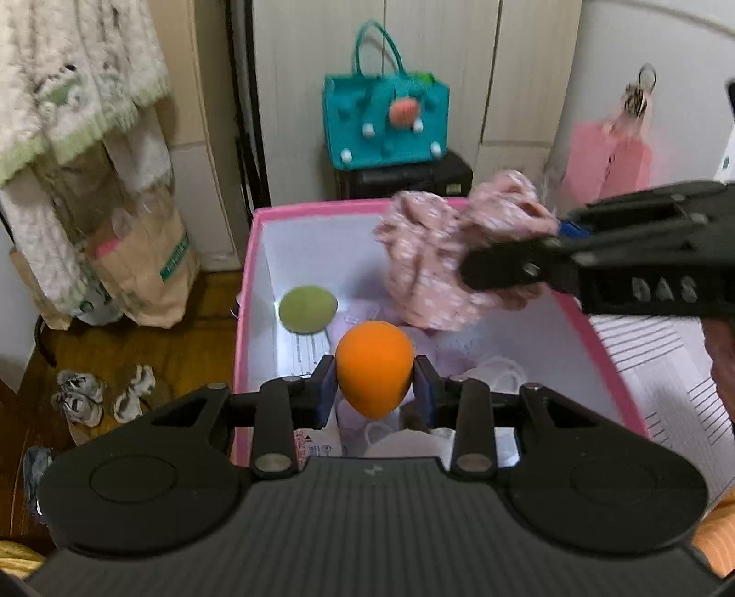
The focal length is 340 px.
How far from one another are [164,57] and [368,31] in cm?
57.4

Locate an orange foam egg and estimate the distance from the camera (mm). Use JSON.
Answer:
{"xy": [373, 367], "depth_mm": 139}

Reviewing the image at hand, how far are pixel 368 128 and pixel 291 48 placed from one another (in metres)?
0.307

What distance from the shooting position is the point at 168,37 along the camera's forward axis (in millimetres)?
634

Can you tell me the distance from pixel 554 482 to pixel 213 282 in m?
1.327

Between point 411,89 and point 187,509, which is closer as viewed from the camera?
point 187,509

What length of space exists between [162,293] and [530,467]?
0.992 m

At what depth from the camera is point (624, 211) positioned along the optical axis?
0.434 feet

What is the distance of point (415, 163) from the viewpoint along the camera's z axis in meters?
0.834

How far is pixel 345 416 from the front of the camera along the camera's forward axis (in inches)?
8.98

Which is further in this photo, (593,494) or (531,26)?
(531,26)

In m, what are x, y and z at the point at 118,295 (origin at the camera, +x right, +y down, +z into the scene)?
(-0.691, 0.031, 0.756)

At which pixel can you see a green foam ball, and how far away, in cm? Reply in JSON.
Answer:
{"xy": [308, 308], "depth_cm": 27.5}

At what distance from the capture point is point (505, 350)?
0.276 meters

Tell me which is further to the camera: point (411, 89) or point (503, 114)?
point (503, 114)

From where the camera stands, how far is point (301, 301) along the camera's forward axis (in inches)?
10.85

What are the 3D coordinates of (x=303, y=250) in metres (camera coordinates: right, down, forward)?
(-0.054, -0.026, 0.274)

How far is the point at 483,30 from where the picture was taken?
75.6 cm

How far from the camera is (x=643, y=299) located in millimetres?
77
